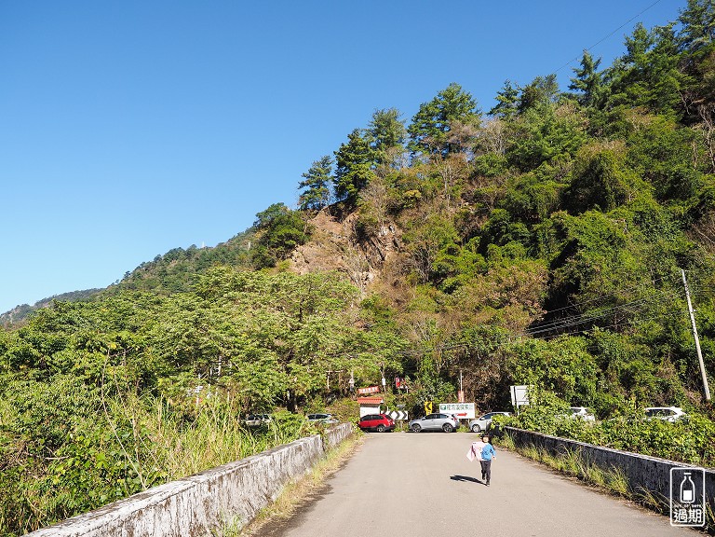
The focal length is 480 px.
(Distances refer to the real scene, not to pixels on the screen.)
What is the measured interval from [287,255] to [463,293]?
25.9 m

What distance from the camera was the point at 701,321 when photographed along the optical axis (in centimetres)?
2680

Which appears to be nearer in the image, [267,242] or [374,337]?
[374,337]

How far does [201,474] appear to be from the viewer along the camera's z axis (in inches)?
228

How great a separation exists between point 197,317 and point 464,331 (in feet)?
77.7

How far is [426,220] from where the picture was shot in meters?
55.1

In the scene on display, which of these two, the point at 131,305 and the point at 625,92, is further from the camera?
the point at 625,92

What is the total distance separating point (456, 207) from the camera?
187ft

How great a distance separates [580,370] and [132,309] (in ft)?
107

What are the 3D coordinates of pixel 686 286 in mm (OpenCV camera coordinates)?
(15536, 857, 22828)

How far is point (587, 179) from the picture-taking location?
40656 mm

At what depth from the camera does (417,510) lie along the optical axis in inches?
301

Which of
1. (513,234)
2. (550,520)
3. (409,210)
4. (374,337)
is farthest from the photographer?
(409,210)

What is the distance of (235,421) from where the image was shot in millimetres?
8914

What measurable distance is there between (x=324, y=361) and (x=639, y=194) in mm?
30397

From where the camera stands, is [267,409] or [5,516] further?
[267,409]

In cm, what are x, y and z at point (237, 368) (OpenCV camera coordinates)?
(-382, 319, 1543)

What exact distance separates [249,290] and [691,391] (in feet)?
83.7

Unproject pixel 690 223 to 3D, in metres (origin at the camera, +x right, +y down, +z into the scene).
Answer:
(23.68, -3.21, 34.41)

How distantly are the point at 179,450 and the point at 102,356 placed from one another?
19.0 feet

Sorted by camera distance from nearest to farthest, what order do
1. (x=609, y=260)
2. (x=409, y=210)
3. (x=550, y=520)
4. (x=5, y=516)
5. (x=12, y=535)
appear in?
(x=12, y=535) → (x=5, y=516) → (x=550, y=520) → (x=609, y=260) → (x=409, y=210)

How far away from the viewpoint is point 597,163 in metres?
39.3

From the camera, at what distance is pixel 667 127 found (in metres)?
40.9
